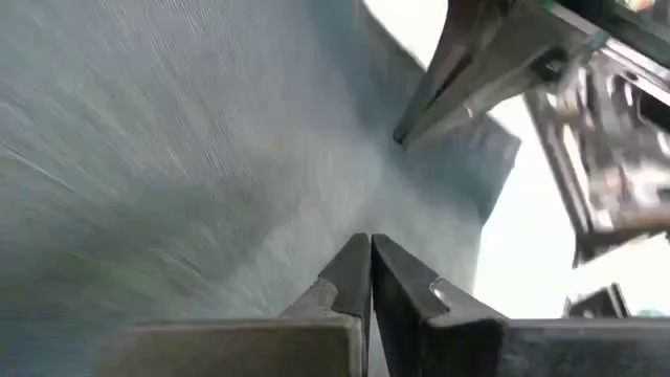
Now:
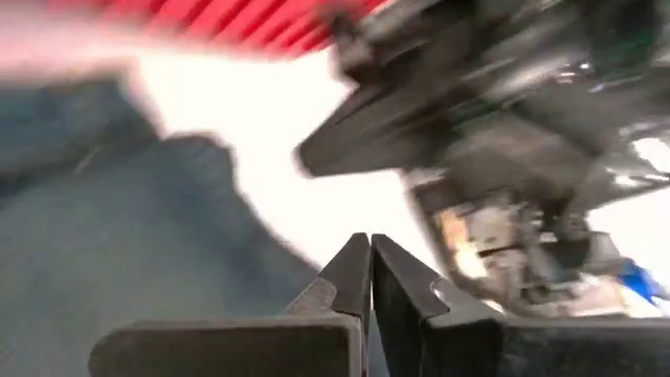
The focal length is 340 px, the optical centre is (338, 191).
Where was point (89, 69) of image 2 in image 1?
out of view
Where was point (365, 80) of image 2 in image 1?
moved
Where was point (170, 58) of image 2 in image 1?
out of view
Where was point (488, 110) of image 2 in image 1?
moved
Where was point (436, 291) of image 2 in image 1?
on the gripper
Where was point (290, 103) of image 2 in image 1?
out of view
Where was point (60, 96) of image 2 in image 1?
out of view
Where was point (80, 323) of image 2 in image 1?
[133, 89]
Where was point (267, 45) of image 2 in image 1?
out of view
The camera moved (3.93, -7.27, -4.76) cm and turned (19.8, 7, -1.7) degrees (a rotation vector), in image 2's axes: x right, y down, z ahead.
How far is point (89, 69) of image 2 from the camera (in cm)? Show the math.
Same point in image 1: out of view, so can't triangulate
Depth by eye ≈ 24.8 cm
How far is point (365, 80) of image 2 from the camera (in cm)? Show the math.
Same point in image 1: it moved, so can't triangulate
Depth by eye ≈ 18.8 cm
